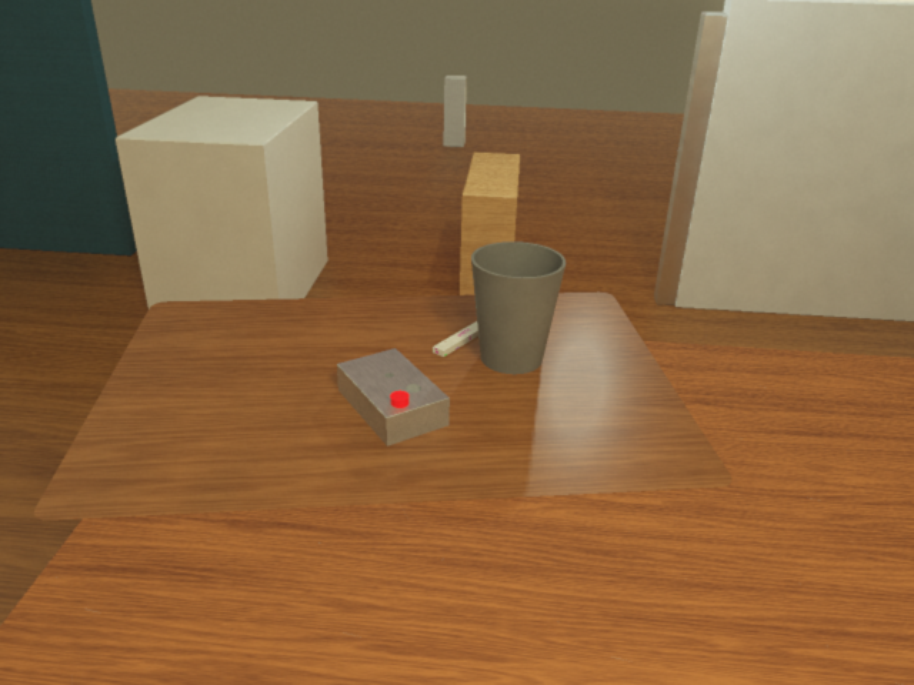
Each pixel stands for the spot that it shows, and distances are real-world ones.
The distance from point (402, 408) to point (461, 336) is 18.4cm.
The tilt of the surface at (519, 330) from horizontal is 83°.
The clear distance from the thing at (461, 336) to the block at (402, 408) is 5.7cm.
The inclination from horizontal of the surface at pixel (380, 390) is 0°.
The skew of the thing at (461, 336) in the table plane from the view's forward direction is 37°.
